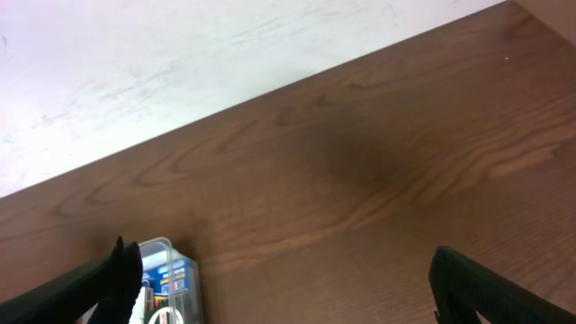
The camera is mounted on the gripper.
viewer distance to the spot at column 163, row 233	53.9 cm
the spot at column 526, row 29–the spot at column 163, row 233 distance	80.1 cm
the spot at column 118, row 179 distance from lens	63.2 cm
the spot at column 110, row 155 vs the spot at column 222, row 211 farther	the spot at column 110, row 155
the spot at column 387, row 206 depth estimate	46.2 cm
the spot at column 284, row 214 depth estimate	49.8 cm
the spot at column 526, row 29 camera depth	56.7 cm
straight-line distance the spot at column 110, row 155 to the spot at column 387, row 206	61.7 cm
